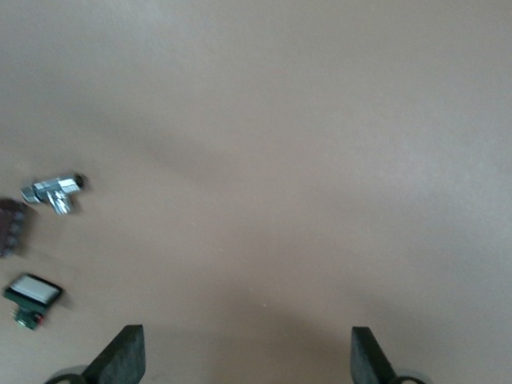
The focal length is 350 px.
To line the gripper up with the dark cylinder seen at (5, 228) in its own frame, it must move 27 mm up.
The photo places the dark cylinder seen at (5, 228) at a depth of 376 mm.
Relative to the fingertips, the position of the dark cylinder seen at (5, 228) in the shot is higher.
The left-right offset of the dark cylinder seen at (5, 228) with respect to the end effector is 274 mm left.
